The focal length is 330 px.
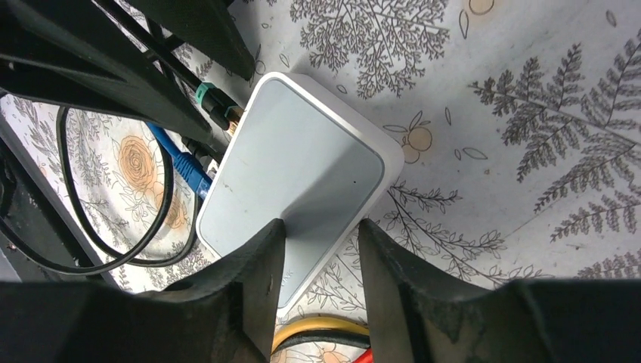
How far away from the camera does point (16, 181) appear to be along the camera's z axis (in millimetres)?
316

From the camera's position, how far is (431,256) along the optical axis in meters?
0.145

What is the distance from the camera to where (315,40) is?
0.146 metres

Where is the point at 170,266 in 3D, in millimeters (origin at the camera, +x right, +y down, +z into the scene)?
(-111, 59, 236)

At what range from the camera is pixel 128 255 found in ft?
0.740

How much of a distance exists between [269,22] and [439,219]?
0.120 m

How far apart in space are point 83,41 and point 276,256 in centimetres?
9.2

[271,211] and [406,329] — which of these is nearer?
[406,329]

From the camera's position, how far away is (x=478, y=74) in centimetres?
12.0

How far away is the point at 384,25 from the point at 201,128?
87mm

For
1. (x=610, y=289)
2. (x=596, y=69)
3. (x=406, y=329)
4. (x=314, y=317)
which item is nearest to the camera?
(x=610, y=289)

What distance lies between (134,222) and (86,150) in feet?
0.230

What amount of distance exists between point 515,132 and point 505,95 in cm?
1.4

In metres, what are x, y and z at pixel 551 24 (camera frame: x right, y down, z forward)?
(0.076, -0.053, 0.107)

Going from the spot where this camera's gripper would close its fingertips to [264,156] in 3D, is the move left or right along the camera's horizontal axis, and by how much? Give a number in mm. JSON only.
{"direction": "left", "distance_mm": 26}

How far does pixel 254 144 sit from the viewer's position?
147 mm

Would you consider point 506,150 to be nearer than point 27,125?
Yes

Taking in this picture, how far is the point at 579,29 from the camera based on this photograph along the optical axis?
0.343 feet

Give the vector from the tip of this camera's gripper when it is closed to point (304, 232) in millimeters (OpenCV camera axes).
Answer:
(-8, 3, -3)

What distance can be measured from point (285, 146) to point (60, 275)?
32.7 cm

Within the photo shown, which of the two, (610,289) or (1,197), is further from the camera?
(1,197)

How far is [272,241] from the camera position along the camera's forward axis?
11.5 centimetres

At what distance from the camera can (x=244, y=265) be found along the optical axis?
0.292 ft

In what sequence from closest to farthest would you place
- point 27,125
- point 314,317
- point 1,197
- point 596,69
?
1. point 596,69
2. point 314,317
3. point 27,125
4. point 1,197

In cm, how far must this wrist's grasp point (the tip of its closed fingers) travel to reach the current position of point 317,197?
1.7

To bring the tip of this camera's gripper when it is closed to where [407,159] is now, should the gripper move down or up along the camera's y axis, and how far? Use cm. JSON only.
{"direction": "up", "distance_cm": 2.9}

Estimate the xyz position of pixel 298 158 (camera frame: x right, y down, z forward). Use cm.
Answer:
(-1.1, -1.1, 13.8)
